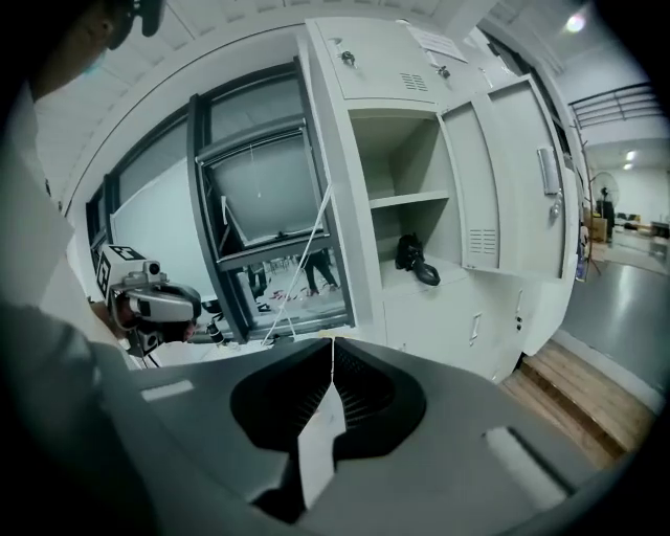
From the camera's viewpoint, the farther of the black folded umbrella at 416,261 and the spot at pixel 379,184 is the spot at pixel 379,184.
Comparing how far the spot at pixel 338,127 and the spot at pixel 442,311 are from the camera, the nearer is the spot at pixel 338,127.
Out of the spot at pixel 251,226 and the spot at pixel 223,289, closest to the camera is the spot at pixel 223,289.
Checking the spot at pixel 412,214 against the spot at pixel 410,244, the farther from the camera turns out to be the spot at pixel 412,214.
Going straight from the spot at pixel 223,289 to the black folded umbrella at 416,261 covers 1218 millimetres.
